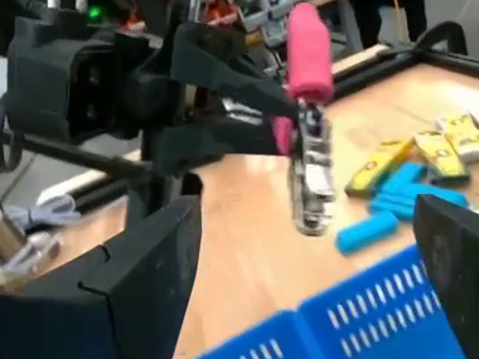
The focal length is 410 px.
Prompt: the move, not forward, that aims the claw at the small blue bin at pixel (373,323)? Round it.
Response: right by 6 cm / down by 15 cm

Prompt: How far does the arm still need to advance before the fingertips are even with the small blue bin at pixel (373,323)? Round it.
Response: 11 cm

